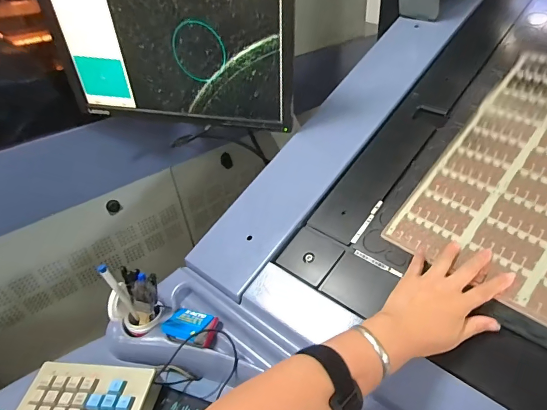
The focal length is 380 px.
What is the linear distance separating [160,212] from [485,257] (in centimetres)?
85.7

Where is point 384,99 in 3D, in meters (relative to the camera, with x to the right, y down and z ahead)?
(0.192, -0.177, 0.646)

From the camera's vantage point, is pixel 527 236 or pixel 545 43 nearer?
pixel 527 236

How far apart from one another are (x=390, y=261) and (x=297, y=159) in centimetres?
23.9

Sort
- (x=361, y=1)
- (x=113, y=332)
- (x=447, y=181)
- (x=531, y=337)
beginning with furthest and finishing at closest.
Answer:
(x=361, y=1)
(x=113, y=332)
(x=447, y=181)
(x=531, y=337)

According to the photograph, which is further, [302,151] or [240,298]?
[302,151]

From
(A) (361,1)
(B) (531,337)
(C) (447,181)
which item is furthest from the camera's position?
(A) (361,1)

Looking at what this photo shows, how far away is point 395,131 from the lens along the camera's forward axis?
602mm

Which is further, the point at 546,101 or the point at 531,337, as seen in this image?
the point at 546,101

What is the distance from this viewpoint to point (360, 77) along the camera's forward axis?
2.281 feet

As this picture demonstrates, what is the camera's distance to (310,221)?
0.556m

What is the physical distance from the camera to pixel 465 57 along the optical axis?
2.103ft

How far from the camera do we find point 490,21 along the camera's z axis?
2.218 ft

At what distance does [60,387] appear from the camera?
19.30 inches

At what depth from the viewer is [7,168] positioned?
77.0 centimetres

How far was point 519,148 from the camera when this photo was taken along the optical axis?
497mm

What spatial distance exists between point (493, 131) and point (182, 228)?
2.832 ft

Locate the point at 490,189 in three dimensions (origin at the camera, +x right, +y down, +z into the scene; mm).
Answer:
(290, -21, 479)

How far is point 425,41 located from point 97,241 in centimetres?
86.1

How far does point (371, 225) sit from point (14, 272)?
31.00 inches

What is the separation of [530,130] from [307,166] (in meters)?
0.325

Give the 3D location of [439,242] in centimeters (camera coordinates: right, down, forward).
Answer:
(21.3, 4.8, 46.1)

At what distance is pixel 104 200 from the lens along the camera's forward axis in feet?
3.123
